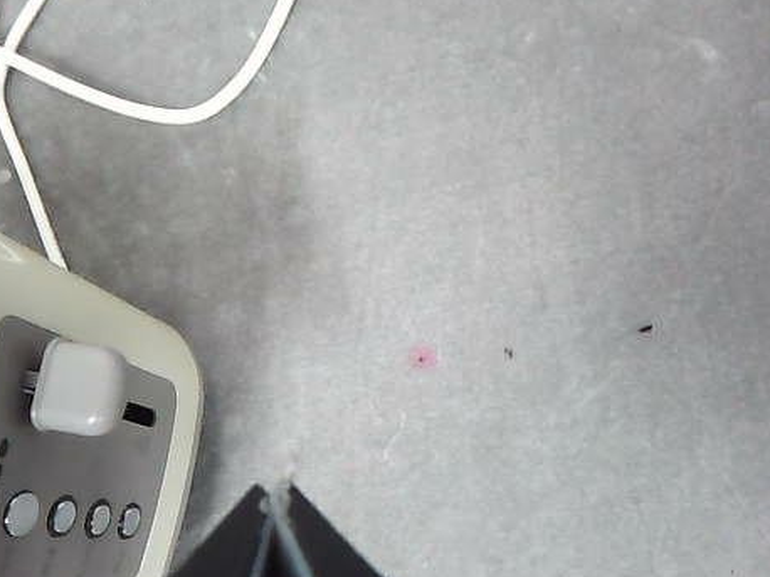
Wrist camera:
**Give the sideways, vertical and forward/back distances from the fingertips to the button. A rough figure will do.**
8 cm to the left / 7 cm down / 10 cm forward

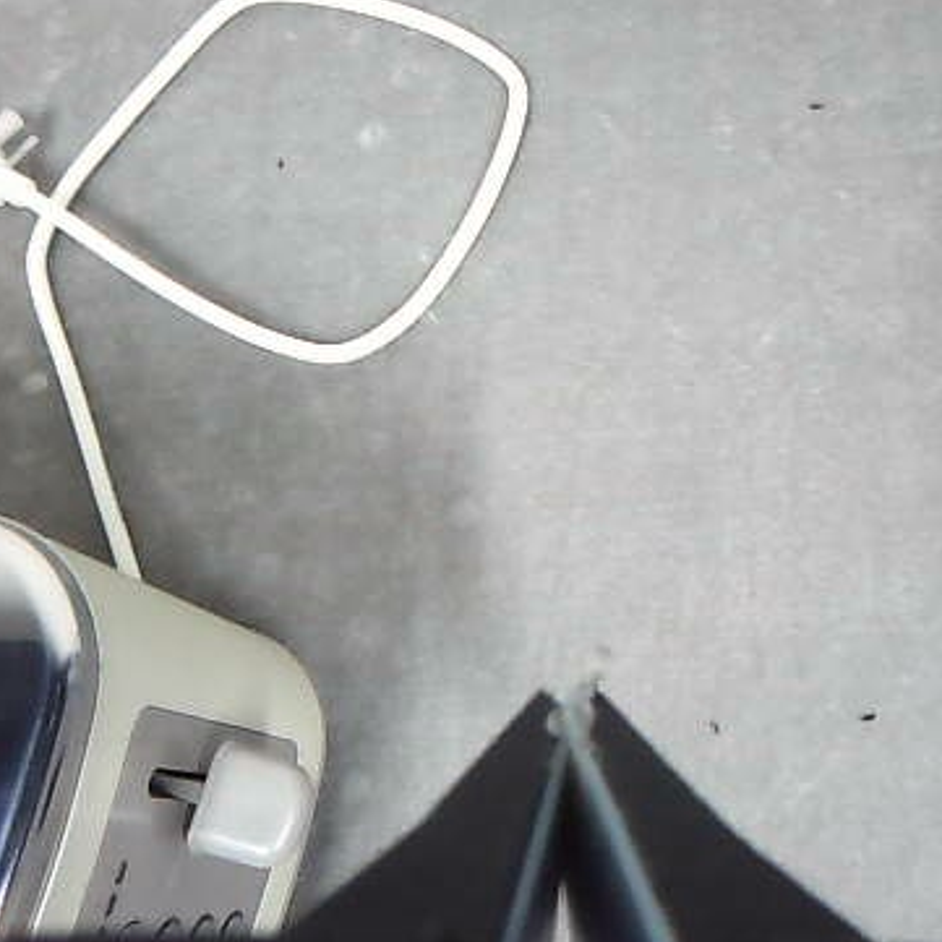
**Give the sideways, vertical and forward/back distances from the fingertips to the pale knob seen at 246,805. A rough figure will do.**
8 cm to the left / 10 cm down / 12 cm forward

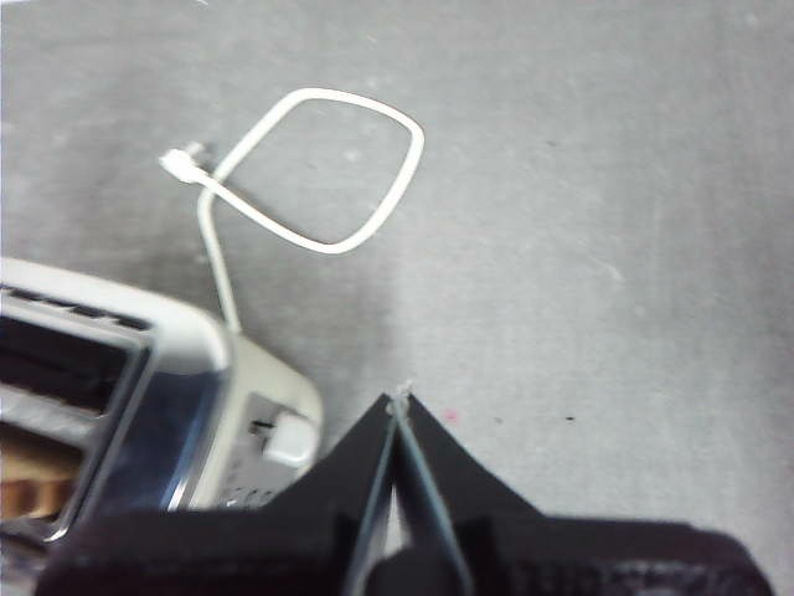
**Give the sideways, vertical and forward/back distances from the fingertips to the button. A rough figure will do.**
6 cm to the left / 11 cm down / 14 cm forward

